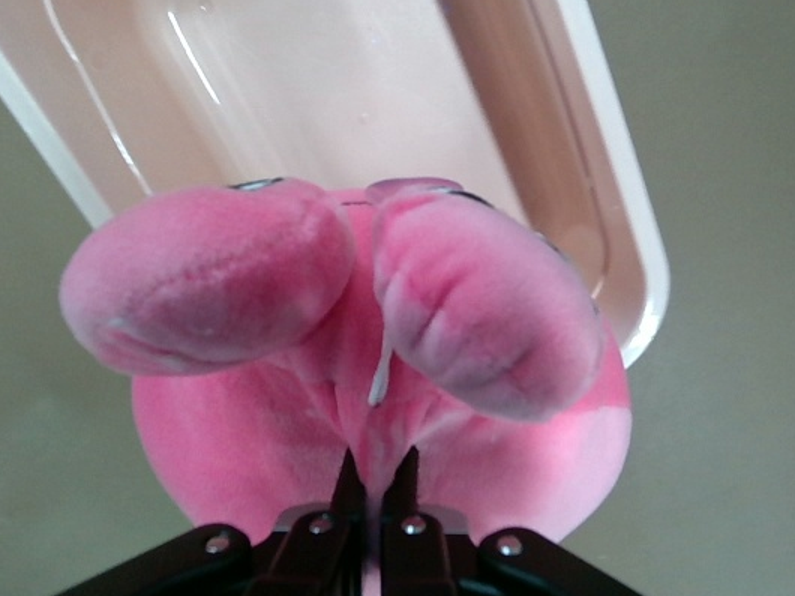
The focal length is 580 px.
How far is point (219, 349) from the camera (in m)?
0.128
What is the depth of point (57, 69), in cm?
28.1
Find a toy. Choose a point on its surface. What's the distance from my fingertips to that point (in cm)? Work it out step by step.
Where the fingertips would meet: pixel (385, 484), depth ≈ 16.4 cm
Toy: pixel (291, 323), depth ≈ 13.6 cm
Forward = object depth - fingertip depth = 13.6 - 16.4 = -2.8 cm
Right of the fingertips ≈ -2.0 cm
Down from the fingertips ≈ -4.8 cm
Straight-line distance = sqrt(forward^2 + right^2 + down^2) = sqrt((-2.8)^2 + (-2.0)^2 + (-4.8)^2) = 5.9 cm
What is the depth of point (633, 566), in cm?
57.3
